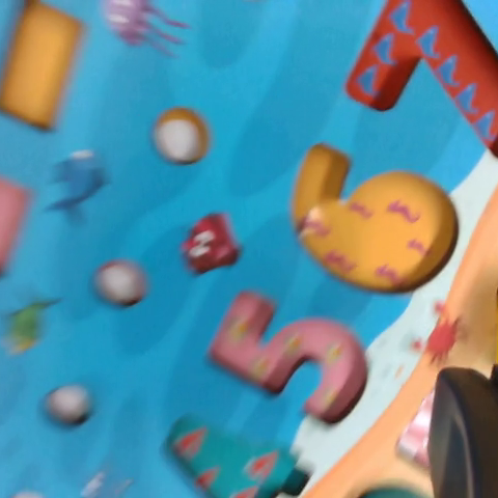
Operator: After a quarter turn clockwise, is the pink number at pixel (x=321, y=341) above or below the red block at pixel (x=211, y=248)?
Robot: below
Operator: Is it wrong to say the pink number at pixel (x=321, y=341) isn't to the left of the red block at pixel (x=211, y=248)?
Robot: no
